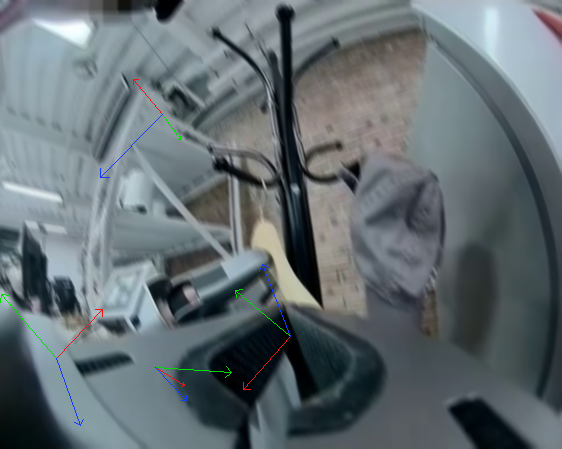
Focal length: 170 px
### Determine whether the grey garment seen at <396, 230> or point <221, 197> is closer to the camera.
The grey garment seen at <396, 230> is closest.

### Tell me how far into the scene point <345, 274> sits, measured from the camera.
Maybe 27.3 inches.

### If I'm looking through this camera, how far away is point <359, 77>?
Maybe 29.7 inches.

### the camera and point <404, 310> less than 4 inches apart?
no

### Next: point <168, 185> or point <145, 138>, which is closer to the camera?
Point <145, 138>.

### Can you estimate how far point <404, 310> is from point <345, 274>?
21.7 inches

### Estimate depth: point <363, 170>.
The camera is 8.0 inches from point <363, 170>.

